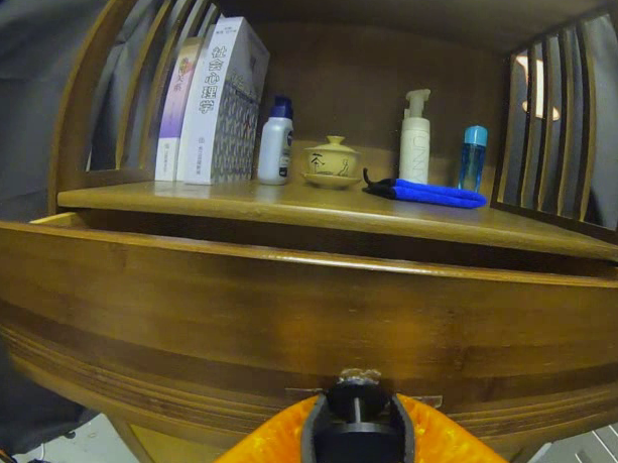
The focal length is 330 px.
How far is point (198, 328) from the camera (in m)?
0.136
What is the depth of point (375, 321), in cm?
13.9
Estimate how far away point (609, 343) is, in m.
0.150
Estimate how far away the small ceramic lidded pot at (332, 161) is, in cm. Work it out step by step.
Actual span ≈ 7.4 cm
Opposite edges: (302, 162), (357, 162)
Apparent span = 357 - 302 = 55 px
Distance from the camera = focal length · actual span / apparent span = 330 · 7.4 / 55 = 44.4 cm
